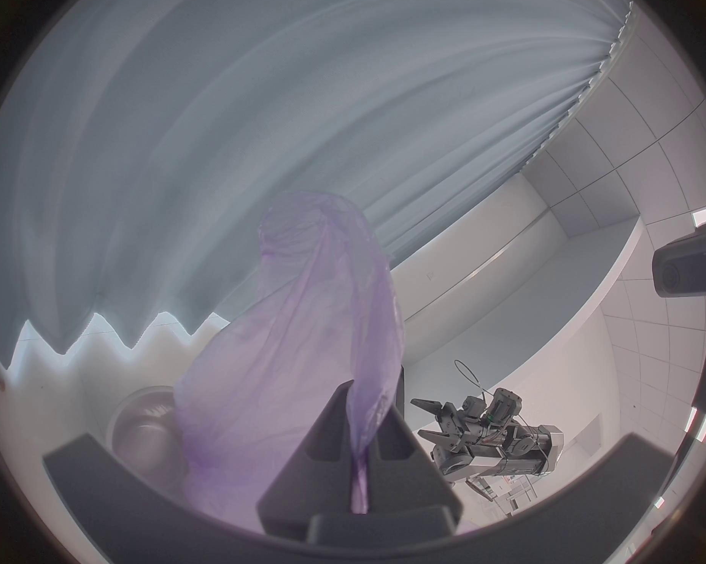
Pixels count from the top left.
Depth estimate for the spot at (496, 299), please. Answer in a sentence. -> Measured from the camera, the spot at (496, 299) is 6.8 ft away.
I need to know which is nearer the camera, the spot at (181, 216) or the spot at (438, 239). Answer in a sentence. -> Checking the spot at (181, 216) against the spot at (438, 239), the one with less depth is the spot at (181, 216).
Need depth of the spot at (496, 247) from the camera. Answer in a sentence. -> The distance between the camera and the spot at (496, 247) comes out to 6.7 ft.
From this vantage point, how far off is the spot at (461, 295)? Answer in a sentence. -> The spot at (461, 295) lies at roughly 7.0 ft from the camera.
